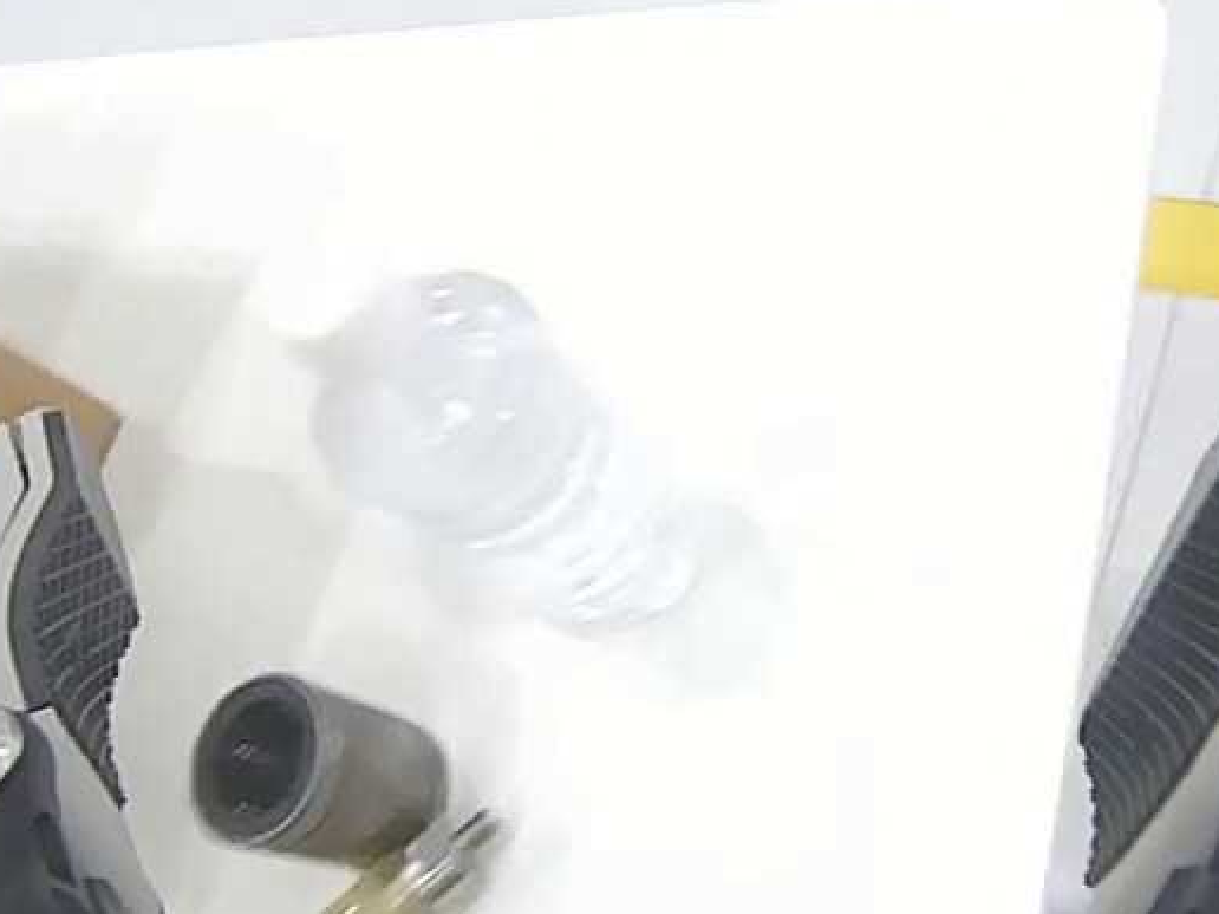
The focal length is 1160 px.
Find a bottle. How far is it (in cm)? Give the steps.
Location: (452, 416)
Edges: (422, 529), (592, 394)
Size in pixels = √((592 - 422)² + (529 - 394)²) = 217 px
Real size ≈ 5.6 cm
Depth = focal length · real size / size in pixels = 1160 · 5.6 / 217 = 29.9 cm
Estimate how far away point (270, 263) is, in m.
0.549
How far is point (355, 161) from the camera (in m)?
0.557
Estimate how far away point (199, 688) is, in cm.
44.8
